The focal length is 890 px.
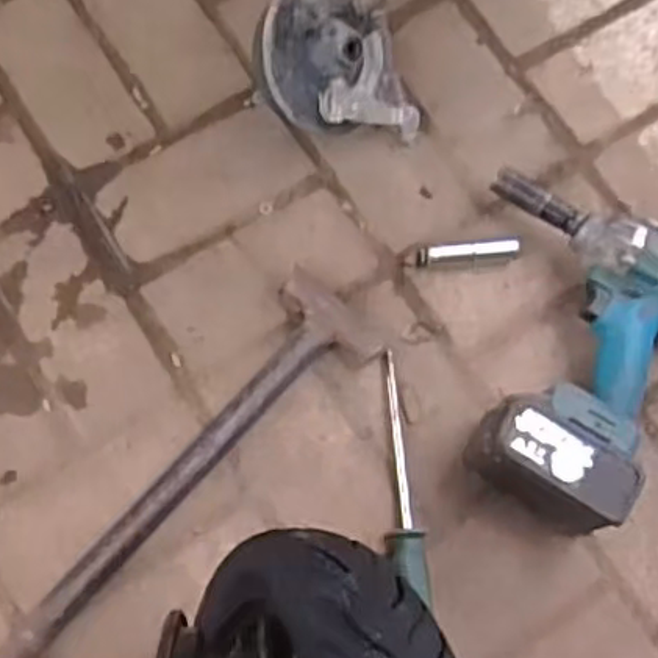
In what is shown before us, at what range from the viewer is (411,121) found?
0.786 metres

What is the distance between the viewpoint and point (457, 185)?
79.6 cm

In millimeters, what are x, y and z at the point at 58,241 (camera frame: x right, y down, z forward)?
(-225, -73, 722)

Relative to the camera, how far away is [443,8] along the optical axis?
0.847m

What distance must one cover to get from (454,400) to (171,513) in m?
0.246

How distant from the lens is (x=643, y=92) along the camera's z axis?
84.9 centimetres

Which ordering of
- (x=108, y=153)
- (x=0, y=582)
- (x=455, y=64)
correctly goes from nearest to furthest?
(x=0, y=582) < (x=108, y=153) < (x=455, y=64)

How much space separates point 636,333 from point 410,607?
398 mm

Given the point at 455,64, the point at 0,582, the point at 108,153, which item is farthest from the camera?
the point at 455,64

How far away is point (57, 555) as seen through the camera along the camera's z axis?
650mm

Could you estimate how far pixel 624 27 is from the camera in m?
0.866

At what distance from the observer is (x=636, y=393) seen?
72.7 cm

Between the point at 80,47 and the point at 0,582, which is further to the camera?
the point at 80,47

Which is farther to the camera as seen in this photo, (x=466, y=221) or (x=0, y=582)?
(x=466, y=221)

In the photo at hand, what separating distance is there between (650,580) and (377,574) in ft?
1.216

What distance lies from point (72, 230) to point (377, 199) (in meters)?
0.259

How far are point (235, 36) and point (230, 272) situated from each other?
0.223m

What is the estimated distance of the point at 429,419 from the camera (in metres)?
0.731

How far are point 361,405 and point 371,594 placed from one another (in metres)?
0.318

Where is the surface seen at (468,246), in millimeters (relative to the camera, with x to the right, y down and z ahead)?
(109, -66, 754)

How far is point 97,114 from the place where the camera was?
2.505 ft

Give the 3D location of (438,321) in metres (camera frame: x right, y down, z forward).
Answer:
(0.086, -0.005, 0.754)

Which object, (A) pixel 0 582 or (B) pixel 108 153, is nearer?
(A) pixel 0 582
